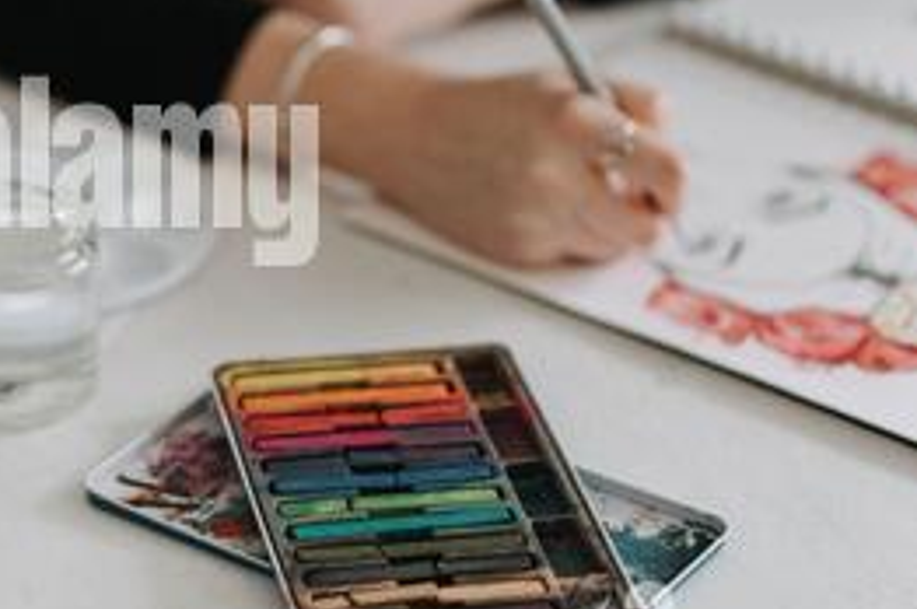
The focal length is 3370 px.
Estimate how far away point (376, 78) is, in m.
1.495
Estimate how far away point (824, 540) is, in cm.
123.3
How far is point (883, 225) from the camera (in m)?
1.443
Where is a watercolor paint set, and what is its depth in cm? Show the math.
Pixel: (225, 519)
Opposite edges: (92, 470), (701, 561)
Span in the image = sqrt((701 - 92)**2 + (561 - 470)**2) = 616 px
Actual span ~ 22.6 cm
Depth = focal length * actual span / span in the image = 3370 * 22.6 / 616 = 123.6 cm
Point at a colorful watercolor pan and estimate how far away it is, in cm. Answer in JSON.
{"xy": [421, 512], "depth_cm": 120.2}
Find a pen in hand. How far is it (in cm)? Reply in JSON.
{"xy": [579, 68], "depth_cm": 144.4}
